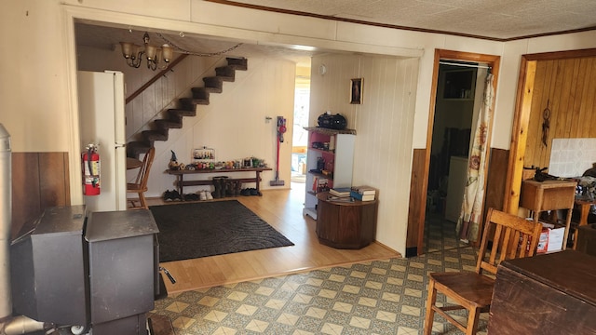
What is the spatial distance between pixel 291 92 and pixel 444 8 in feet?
14.4

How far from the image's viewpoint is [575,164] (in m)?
4.86

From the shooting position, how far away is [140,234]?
6.65ft

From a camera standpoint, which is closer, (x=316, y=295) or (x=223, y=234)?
(x=316, y=295)

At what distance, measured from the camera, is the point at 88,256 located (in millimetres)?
1974

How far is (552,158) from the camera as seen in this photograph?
468 cm

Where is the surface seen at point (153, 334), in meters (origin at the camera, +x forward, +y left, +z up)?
(2.49, 0.92, -1.07)

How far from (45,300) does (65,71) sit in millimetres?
1457

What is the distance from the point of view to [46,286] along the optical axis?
1.89 m

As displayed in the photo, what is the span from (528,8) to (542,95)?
191 centimetres

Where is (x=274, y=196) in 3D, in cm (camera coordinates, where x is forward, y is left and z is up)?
(670, 41, -50)

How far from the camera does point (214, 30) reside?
2.90 m

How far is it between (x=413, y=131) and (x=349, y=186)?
131 centimetres

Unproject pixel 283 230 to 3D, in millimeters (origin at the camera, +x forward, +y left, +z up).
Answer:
(4848, 179, -780)

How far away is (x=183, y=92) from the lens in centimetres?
654

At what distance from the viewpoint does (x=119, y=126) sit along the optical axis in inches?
114

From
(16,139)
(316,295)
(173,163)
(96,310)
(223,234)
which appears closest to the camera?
(96,310)

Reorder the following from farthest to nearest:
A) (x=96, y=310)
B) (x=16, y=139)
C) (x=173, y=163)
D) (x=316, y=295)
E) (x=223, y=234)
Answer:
(x=173, y=163) → (x=223, y=234) → (x=316, y=295) → (x=16, y=139) → (x=96, y=310)

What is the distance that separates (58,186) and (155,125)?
3877 mm

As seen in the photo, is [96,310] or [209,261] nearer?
[96,310]

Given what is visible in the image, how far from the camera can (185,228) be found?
15.7ft

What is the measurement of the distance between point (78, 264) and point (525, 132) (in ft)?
13.7

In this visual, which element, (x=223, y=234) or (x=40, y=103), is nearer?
(x=40, y=103)
